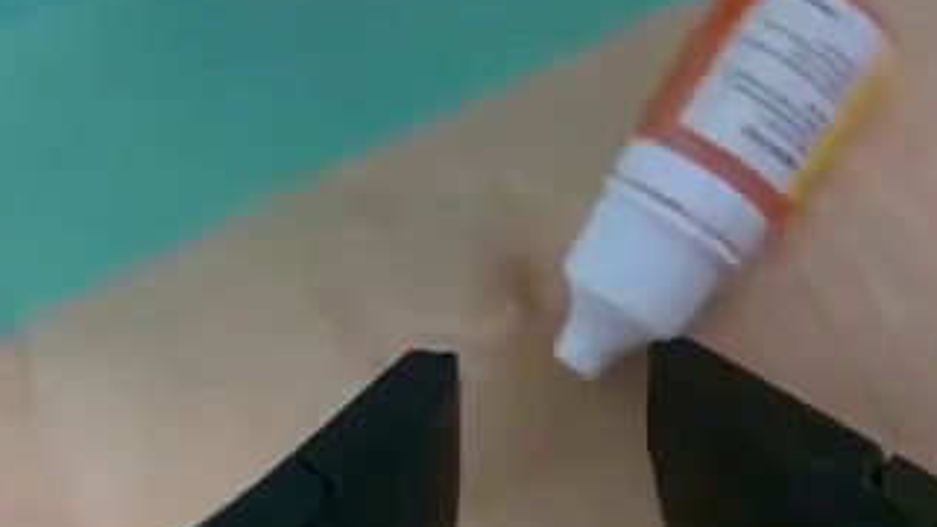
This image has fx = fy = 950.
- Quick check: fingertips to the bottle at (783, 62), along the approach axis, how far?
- 6 mm.
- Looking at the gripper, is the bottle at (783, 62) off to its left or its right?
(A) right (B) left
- (A)
